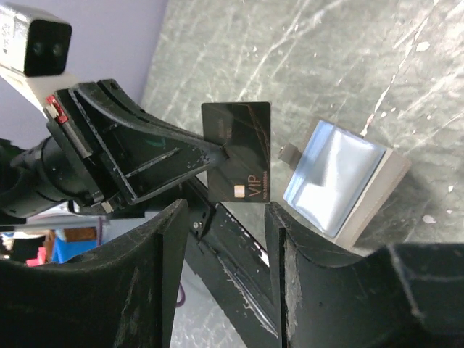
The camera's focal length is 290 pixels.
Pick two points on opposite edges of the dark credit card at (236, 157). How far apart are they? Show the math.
True size ~ 8.2 cm
Endpoints: (236, 103), (236, 201)
Size in the image = 201 - 103 = 98 px
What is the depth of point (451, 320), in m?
0.029
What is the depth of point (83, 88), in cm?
20.3
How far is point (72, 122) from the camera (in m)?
0.199
